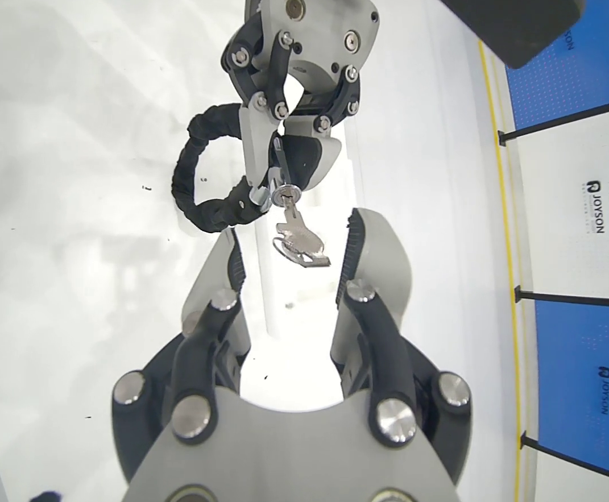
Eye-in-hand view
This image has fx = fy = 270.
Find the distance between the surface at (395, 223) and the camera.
roughly 158 cm
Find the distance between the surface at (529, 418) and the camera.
roughly 264 cm
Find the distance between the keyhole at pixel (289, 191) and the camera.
roughly 17 cm
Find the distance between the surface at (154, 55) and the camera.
roughly 37 cm
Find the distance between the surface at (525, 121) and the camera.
roughly 229 cm
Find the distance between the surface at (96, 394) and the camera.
roughly 35 cm
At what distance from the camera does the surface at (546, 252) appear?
roughly 240 cm
